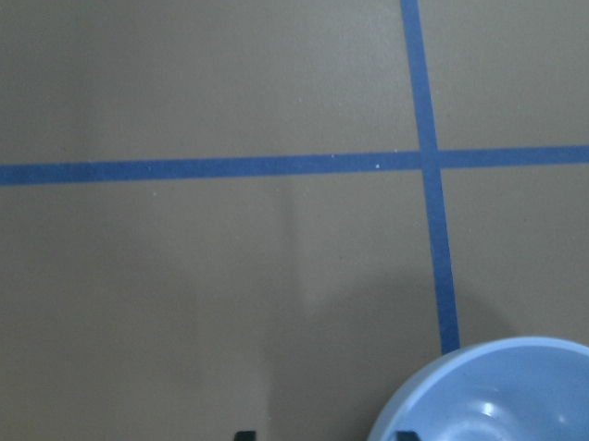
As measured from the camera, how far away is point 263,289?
0.206 meters

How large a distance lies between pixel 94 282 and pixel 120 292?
0.042 feet

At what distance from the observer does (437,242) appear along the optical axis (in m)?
0.218

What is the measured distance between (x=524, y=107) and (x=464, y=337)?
128 millimetres

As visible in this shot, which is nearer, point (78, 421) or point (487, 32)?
point (78, 421)

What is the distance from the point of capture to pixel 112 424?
0.629ft

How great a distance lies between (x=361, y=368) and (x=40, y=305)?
152 millimetres

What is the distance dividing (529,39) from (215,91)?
17.5cm

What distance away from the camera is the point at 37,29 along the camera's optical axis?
0.696ft

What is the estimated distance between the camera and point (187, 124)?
0.213 m

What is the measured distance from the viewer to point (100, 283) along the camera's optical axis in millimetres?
199

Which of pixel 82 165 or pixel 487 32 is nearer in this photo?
pixel 82 165

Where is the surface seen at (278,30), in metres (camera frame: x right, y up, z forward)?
(-0.008, 0.099, 0.224)

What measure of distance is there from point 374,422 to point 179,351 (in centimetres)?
9.8

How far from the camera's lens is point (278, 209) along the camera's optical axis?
0.212 m

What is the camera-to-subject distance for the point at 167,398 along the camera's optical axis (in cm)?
19.6

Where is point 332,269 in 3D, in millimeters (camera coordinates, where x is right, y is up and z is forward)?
(19, -24, 211)

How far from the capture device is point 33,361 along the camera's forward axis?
0.192 metres

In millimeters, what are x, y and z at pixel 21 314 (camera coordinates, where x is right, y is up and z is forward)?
(-124, -43, 194)

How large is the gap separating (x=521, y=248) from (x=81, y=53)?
0.244 m

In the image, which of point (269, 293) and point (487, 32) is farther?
point (487, 32)
